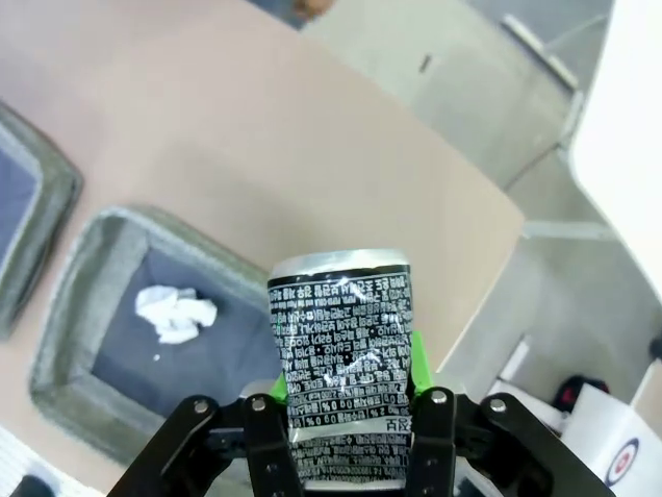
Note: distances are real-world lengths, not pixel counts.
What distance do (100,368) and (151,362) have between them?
0.201ft

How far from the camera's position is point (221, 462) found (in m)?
0.102

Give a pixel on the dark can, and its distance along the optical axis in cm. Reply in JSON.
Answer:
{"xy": [345, 351], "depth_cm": 10.4}

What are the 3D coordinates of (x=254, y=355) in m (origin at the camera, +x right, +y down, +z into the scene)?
(-0.077, 0.108, 0.373)

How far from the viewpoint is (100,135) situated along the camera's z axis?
33.6 centimetres

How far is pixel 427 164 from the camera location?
408 mm

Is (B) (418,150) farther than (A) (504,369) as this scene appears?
No

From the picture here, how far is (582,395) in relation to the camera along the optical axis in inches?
35.98

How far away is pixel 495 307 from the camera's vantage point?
1.496 metres

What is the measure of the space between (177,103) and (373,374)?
352mm

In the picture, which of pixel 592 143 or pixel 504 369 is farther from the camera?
pixel 504 369

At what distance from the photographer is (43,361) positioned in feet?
0.877

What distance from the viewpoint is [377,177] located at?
15.64 inches

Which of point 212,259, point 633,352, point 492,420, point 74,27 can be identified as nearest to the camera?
point 492,420

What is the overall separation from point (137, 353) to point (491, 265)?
40.9cm

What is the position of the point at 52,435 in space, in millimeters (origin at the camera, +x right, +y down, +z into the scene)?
(-338, 224, 334)

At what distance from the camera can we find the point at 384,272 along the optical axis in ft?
0.354

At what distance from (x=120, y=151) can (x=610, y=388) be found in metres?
2.479
